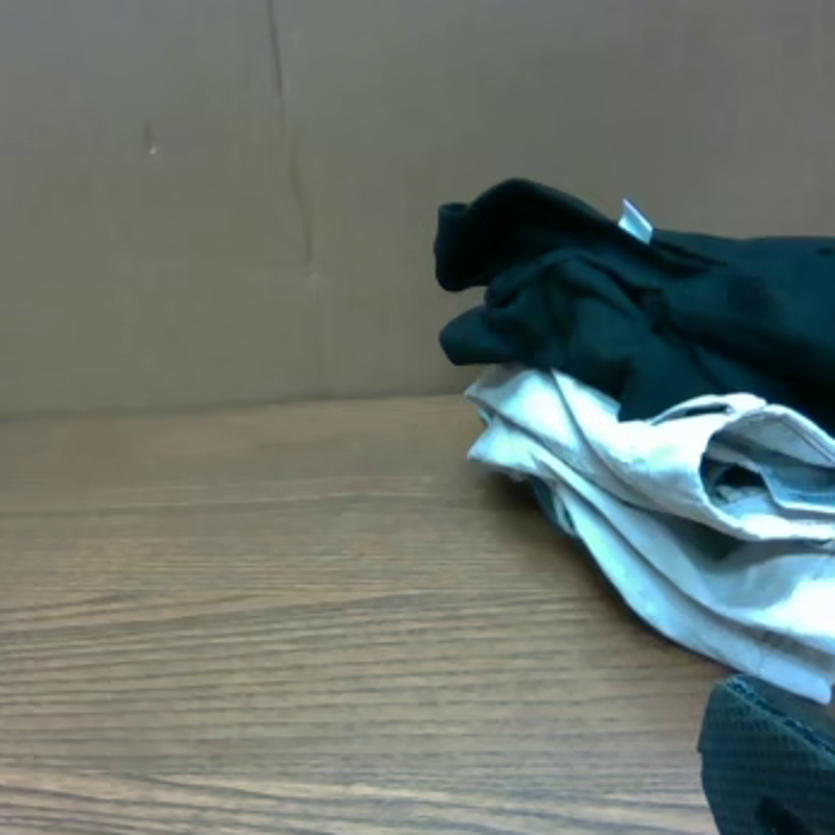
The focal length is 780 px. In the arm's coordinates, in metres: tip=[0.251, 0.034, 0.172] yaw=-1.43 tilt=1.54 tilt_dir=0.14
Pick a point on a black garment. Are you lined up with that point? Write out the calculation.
Black garment: at (682, 316)
Spot straight below the gripper: below the image
Offset right in the image ≈ 0.144 m
Offset up in the image ≈ 0.255 m
Image right, in the arm's axes = (cos(yaw), sin(yaw)) = (cos(-1.43), sin(-1.43)) = (0.140, -0.990)
Image up, in the arm's axes = (-sin(yaw), cos(yaw)) = (0.990, 0.140)
Move = offset right × image right + offset up × image up = 0.144 × (0.140, -0.990) + 0.255 × (0.990, 0.140) = (0.273, -0.107) m
New position = tip + move = (0.251, 0.034) + (0.273, -0.107) = (0.524, -0.073) m
Distance to move = √(0.273² + (-0.107)²) = 0.293 m
Lined up (within 0.02 m)? 0.293 ≥ 0.02, so no
